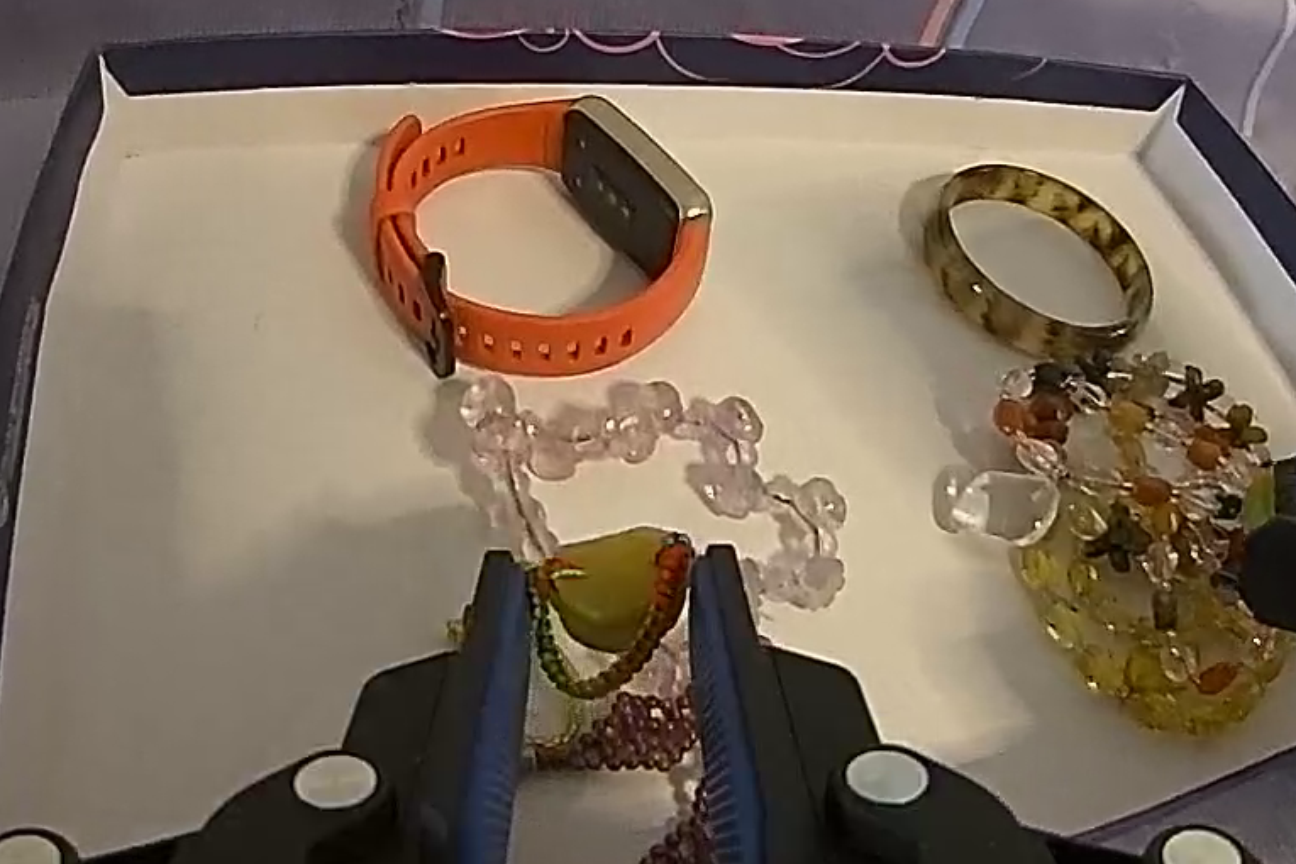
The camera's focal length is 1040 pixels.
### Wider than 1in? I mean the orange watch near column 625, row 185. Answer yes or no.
Yes

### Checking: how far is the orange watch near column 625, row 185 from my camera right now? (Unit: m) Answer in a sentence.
The estimated depth of the orange watch near column 625, row 185 from the camera is 0.21m.

